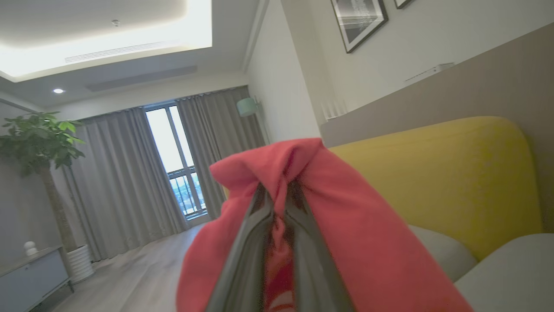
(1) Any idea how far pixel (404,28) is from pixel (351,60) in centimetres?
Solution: It comes to 49 centimetres.
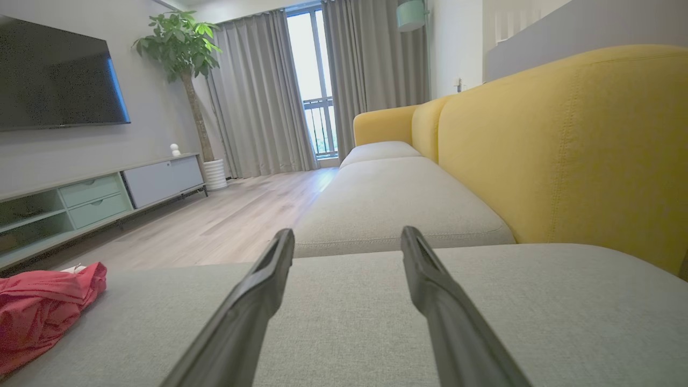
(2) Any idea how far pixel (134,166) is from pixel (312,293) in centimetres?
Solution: It comes to 248 centimetres.
